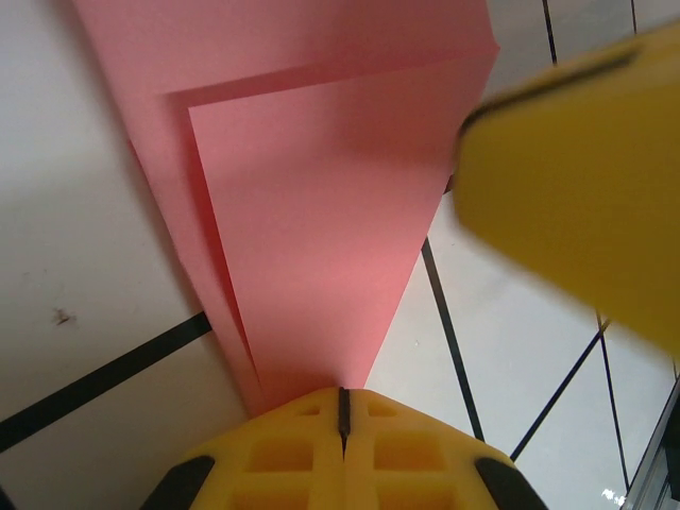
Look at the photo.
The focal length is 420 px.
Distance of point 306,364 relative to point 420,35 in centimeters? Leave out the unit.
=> 8.9
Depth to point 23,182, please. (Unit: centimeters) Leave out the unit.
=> 6.0
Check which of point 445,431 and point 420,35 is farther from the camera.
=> point 420,35
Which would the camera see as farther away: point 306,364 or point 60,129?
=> point 306,364
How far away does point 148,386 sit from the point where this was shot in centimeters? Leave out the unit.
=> 7.1
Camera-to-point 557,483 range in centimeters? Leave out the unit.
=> 17.0
